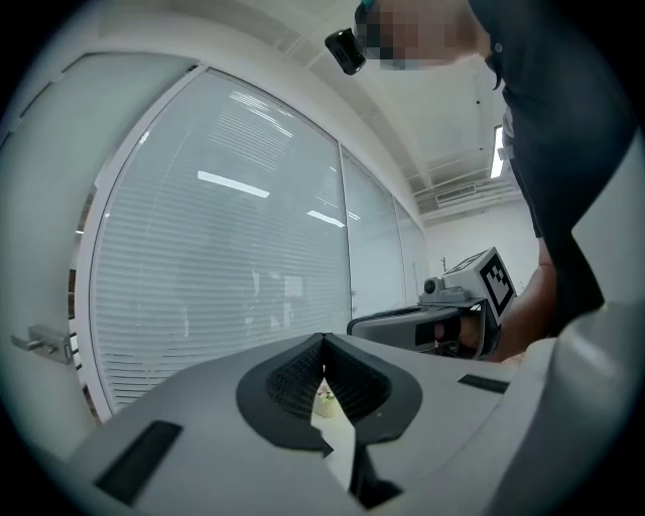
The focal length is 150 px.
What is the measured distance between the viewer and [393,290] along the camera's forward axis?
4.319ft

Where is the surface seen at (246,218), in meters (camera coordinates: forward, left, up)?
(0.525, 0.287, 0.154)

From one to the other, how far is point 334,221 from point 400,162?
2779 mm

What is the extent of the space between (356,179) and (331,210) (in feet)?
1.743

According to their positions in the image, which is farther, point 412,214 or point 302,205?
point 412,214

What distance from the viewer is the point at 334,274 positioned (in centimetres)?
80.6

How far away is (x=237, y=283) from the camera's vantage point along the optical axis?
47.2 centimetres

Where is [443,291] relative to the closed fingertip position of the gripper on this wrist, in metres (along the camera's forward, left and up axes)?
(0.035, -0.129, 0.016)

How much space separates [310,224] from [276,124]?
0.632 meters

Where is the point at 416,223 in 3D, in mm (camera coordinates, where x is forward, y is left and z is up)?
(2715, -1863, 716)

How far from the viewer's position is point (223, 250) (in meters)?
0.455

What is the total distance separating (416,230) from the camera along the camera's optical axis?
8.572ft

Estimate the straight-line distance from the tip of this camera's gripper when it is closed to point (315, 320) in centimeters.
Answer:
61.5

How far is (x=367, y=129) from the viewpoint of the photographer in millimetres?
1790

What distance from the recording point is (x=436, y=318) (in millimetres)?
104

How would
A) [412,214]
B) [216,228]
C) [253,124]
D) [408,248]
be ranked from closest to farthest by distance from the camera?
1. [216,228]
2. [253,124]
3. [408,248]
4. [412,214]

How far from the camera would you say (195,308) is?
36.6 centimetres

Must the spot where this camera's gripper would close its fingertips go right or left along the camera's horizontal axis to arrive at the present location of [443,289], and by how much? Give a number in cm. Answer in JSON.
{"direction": "right", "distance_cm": 13.4}

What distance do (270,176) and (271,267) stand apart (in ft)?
1.350

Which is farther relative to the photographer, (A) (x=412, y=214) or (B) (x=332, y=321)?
(A) (x=412, y=214)

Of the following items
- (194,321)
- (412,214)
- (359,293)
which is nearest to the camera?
(194,321)

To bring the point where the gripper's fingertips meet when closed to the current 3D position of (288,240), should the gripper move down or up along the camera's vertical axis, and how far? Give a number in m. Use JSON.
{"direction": "up", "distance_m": 0.134}

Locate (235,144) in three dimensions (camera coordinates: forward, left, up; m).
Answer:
(0.509, 0.377, 0.493)

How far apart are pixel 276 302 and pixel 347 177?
1009 millimetres

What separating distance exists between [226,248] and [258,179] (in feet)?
1.073

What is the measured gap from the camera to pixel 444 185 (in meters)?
2.672

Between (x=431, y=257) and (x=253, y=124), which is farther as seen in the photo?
(x=431, y=257)
